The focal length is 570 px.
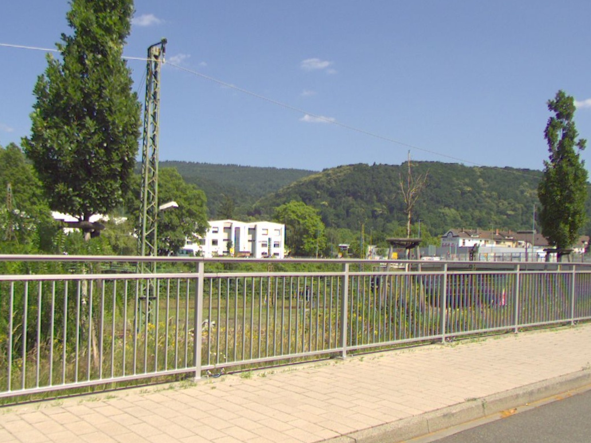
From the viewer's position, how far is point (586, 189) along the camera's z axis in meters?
17.1

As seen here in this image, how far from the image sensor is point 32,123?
6.95 metres

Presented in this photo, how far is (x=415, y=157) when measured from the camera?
12.2 meters

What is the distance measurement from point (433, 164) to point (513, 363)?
17.4ft

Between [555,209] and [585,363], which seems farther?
[555,209]

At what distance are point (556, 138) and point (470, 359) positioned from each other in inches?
436

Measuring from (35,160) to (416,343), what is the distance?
20.5 ft

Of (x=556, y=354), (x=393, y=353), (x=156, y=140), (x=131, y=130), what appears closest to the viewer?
(x=131, y=130)

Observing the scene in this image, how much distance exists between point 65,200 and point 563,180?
47.0 ft

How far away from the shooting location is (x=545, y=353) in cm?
877

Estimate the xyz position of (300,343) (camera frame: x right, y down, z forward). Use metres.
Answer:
(0.06, 1.75, 8.46)

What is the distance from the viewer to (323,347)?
851cm

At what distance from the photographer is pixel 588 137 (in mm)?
16864

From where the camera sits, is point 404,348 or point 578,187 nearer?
point 404,348

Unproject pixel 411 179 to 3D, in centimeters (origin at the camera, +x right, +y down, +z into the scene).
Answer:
(232, -82, 1230)

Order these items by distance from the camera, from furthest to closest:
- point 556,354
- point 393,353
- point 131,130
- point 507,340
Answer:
point 507,340 > point 556,354 > point 393,353 > point 131,130

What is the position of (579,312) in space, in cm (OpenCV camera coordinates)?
(594, 189, 1307)

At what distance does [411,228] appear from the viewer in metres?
12.3

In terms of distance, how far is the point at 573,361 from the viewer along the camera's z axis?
8.23 metres

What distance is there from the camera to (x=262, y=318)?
22.2 ft

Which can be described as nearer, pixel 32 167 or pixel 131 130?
pixel 32 167

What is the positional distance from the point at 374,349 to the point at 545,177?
10728mm

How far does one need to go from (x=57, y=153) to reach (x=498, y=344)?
7206 mm
